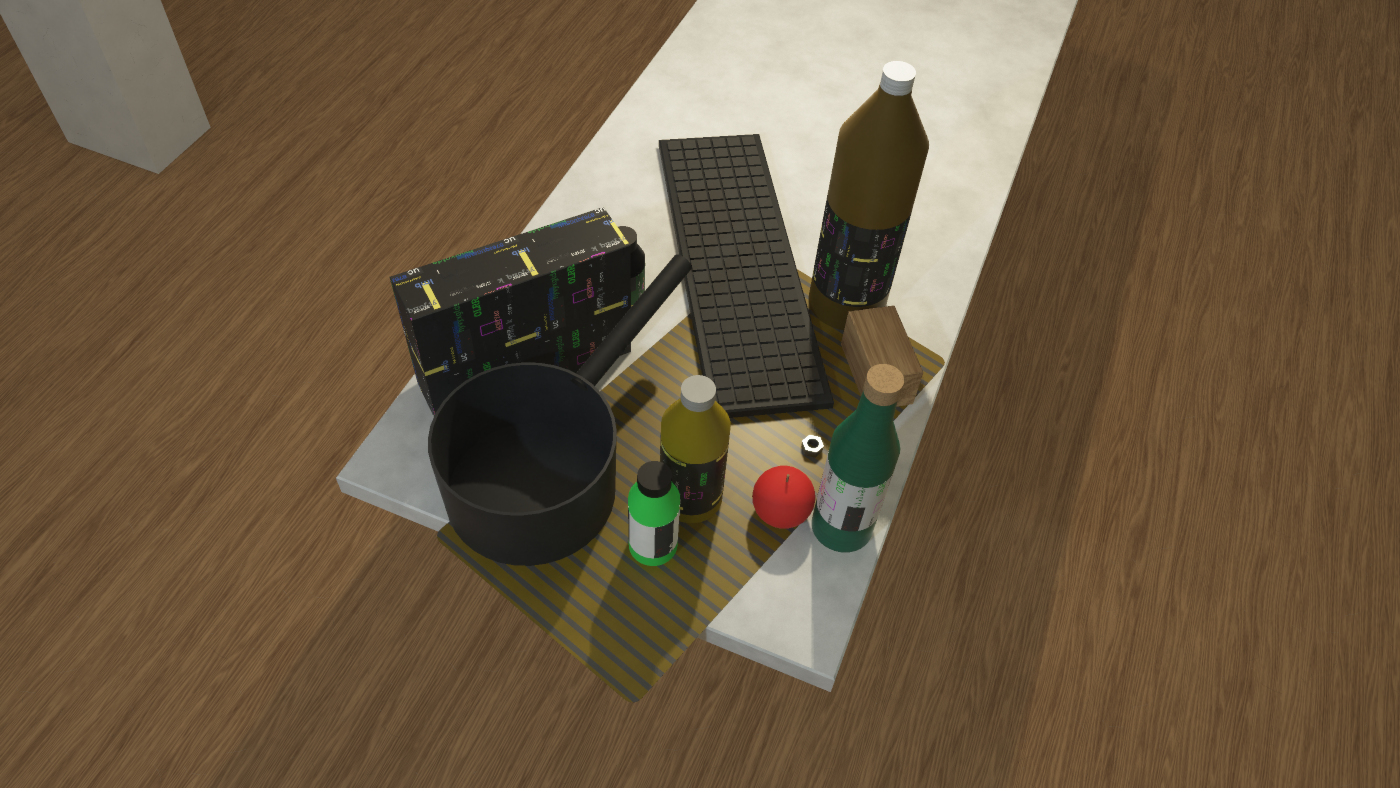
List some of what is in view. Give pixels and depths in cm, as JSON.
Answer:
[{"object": "bottle", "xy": [653, 515], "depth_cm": 94.0}, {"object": "keyboard", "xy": [742, 278], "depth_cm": 122.0}]

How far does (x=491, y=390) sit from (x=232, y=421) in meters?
1.17

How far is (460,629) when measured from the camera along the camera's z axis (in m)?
1.77

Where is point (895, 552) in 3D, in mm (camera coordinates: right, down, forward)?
(344, 279, 1891)

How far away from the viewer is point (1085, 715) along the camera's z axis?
172.5 cm

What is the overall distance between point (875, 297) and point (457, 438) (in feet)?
1.53

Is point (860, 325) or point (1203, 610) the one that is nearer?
point (860, 325)

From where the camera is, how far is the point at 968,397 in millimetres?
2110

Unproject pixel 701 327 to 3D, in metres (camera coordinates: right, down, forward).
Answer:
(0.002, -0.073, 1.172)

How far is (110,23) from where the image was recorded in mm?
2129

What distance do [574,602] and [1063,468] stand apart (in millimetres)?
1308

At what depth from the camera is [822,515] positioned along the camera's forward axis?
1001 mm

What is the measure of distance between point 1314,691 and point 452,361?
1540 mm

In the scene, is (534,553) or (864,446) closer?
(864,446)

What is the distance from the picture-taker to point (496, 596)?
5.921 ft

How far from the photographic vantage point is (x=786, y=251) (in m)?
1.25

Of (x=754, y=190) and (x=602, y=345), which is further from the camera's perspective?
(x=754, y=190)

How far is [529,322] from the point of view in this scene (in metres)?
1.05
